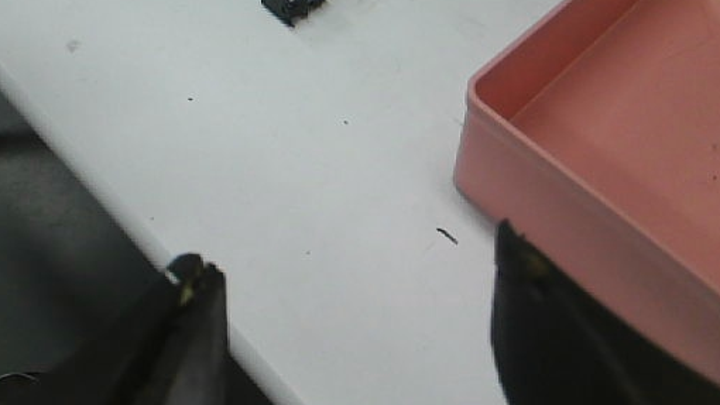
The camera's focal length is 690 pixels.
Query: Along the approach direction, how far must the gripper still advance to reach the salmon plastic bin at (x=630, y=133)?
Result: 13.7 inches
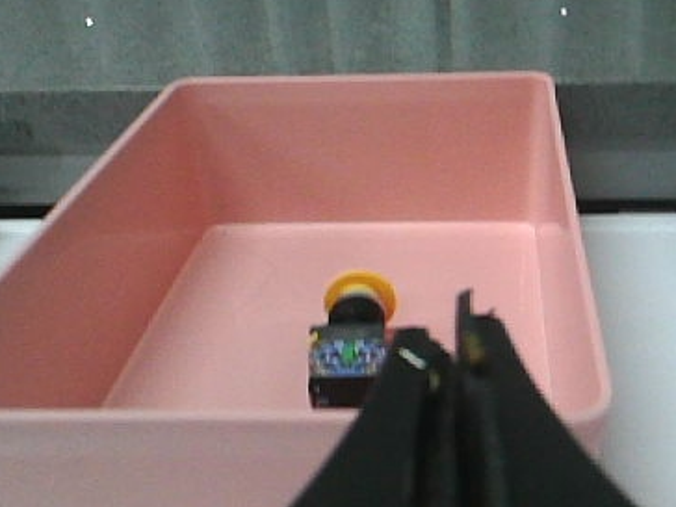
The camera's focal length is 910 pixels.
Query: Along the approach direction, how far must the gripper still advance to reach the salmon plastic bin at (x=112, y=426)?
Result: 5.8 inches
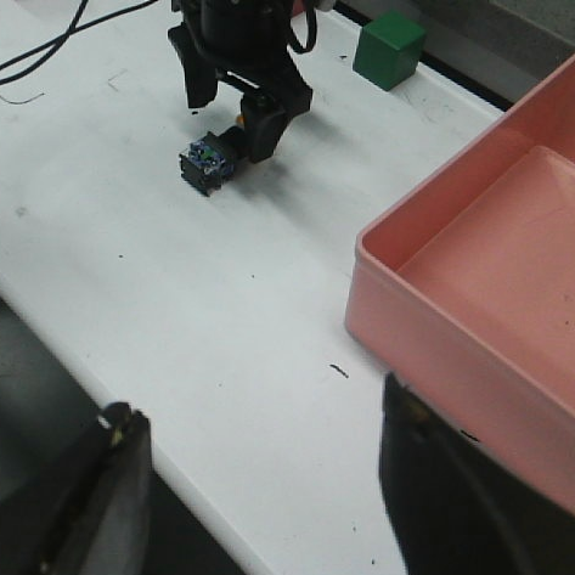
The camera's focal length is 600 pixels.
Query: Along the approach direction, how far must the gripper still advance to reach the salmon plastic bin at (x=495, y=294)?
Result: 13.8 inches
